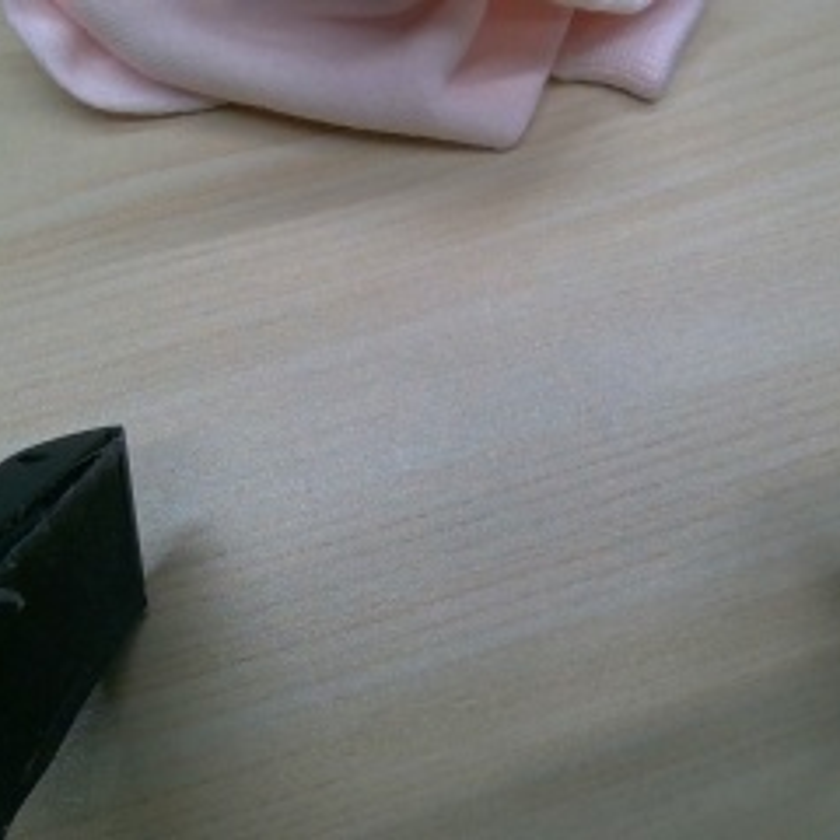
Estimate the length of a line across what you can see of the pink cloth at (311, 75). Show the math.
Actual size ≈ 10.9 cm
Opposite edges: (50, 75), (670, 75)
Size in pixels = 670 − 50 = 620 px
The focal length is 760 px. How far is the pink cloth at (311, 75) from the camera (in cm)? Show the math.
Distance = focal length × actual size / size in pixels = 760 × 10.9 / 620 = 13.4 cm
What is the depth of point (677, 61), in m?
0.141
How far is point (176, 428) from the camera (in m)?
0.110
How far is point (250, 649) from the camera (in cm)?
9.7
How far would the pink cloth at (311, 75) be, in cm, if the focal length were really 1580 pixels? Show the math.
Distance = focal length × actual size / size in pixels = 1580 × 10.9 / 620 = 27.8 cm
